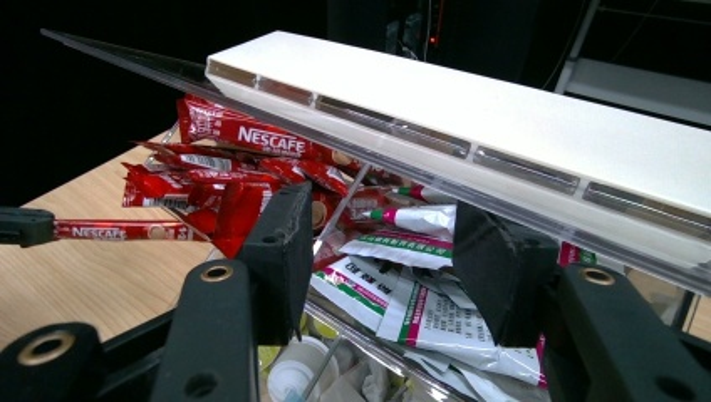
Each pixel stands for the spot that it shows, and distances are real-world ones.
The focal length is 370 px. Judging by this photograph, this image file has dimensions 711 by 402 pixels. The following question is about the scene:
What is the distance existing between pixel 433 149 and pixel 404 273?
0.207 ft

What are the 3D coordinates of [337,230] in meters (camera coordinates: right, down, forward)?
(-0.009, 0.015, 0.189)

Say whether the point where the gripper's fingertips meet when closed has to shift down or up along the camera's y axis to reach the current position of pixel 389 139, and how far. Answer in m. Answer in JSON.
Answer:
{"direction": "up", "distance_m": 0.035}

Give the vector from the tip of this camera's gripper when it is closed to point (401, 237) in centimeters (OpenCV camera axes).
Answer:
(1.3, 1.1, 6.2)

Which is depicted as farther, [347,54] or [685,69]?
[685,69]

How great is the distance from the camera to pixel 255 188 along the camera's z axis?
0.17 m

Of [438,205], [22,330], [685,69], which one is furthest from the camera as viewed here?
[685,69]

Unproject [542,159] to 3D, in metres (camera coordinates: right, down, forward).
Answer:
(0.071, -0.015, 0.137)

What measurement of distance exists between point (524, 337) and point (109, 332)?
41.7 centimetres

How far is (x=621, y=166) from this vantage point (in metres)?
0.14

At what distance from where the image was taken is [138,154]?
0.60 meters

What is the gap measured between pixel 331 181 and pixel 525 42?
147.8 cm

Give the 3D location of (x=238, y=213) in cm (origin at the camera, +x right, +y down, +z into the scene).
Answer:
(-5.4, 0.6, 17.0)

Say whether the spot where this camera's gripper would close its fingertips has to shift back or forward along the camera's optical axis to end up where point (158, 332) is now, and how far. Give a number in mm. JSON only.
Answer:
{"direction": "back", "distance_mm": 45}

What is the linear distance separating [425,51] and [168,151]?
1689 mm

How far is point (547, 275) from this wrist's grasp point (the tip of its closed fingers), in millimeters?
51

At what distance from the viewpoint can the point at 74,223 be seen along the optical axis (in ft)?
1.01

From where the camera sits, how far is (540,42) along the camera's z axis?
4.668ft

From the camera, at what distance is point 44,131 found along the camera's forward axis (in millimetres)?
774

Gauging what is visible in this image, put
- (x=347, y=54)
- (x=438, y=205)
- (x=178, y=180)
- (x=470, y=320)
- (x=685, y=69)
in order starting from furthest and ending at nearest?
(x=685, y=69) → (x=347, y=54) → (x=178, y=180) → (x=438, y=205) → (x=470, y=320)

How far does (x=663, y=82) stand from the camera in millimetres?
1402

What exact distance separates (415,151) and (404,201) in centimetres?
3.4

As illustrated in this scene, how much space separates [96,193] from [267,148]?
0.45 meters

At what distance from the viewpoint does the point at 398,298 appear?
0.16 m

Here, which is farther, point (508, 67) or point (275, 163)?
point (508, 67)

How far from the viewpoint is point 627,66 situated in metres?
1.48

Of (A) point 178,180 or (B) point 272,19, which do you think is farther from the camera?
(B) point 272,19
